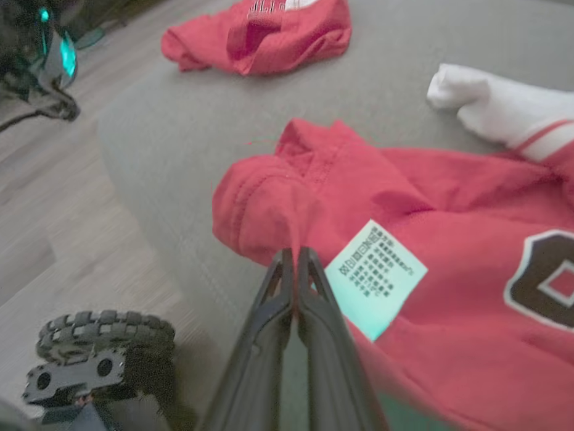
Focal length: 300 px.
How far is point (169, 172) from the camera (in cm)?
32.5
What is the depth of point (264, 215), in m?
0.139
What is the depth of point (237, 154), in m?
0.301
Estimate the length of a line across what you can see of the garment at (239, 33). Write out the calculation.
Real span: about 23.5 cm
Edge pixels: (161, 46), (349, 17)
Span in the image = sqrt((349 - 161)^2 + (46 - 17)^2) = 190 px
